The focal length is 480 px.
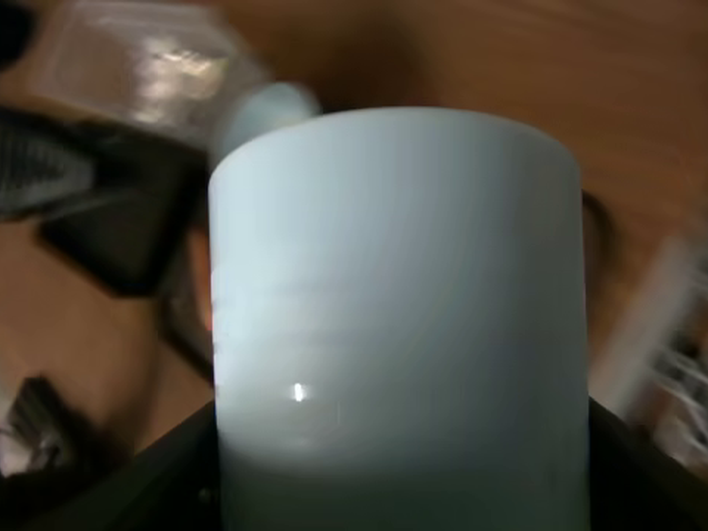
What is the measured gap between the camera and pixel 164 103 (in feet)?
1.955

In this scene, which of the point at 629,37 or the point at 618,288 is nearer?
the point at 618,288

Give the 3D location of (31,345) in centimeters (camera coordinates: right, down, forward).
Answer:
(-45.8, 11.5, 71.3)

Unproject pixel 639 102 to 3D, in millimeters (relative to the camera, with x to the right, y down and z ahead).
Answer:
(208, -119, 331)

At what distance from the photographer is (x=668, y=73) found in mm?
324

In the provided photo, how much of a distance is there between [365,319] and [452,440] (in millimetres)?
21

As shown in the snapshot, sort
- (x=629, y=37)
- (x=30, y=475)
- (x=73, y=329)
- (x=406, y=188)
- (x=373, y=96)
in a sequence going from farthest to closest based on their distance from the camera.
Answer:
1. (x=73, y=329)
2. (x=30, y=475)
3. (x=373, y=96)
4. (x=629, y=37)
5. (x=406, y=188)

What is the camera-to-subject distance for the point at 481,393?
0.219 feet

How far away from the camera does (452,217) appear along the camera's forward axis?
0.067 metres

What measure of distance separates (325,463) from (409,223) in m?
0.036

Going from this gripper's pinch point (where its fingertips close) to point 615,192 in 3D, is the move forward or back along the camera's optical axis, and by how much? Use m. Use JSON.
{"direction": "forward", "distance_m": 0.234}

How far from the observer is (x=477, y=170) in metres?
0.068

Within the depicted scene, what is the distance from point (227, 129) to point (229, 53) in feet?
0.262

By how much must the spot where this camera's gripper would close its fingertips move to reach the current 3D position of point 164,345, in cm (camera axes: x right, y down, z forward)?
(-22.0, 5.7, 46.3)

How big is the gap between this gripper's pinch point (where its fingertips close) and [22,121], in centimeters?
26.6

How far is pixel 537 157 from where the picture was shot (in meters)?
0.073

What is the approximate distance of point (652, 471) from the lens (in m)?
0.062

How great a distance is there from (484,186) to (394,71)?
430mm

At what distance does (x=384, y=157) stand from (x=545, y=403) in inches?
1.74

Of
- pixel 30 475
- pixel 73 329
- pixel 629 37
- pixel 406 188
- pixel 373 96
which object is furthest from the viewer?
pixel 73 329

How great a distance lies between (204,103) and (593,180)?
1.324 feet

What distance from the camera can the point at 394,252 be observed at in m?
0.066

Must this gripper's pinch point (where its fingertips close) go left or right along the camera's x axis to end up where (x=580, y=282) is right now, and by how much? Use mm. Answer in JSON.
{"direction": "right", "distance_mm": 33}

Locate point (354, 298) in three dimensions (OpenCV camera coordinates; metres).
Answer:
(0.000, 0.005, 0.067)

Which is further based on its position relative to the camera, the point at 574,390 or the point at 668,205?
the point at 668,205

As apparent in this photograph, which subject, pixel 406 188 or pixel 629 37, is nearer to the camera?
pixel 406 188

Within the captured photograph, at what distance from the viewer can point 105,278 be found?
0.637 metres
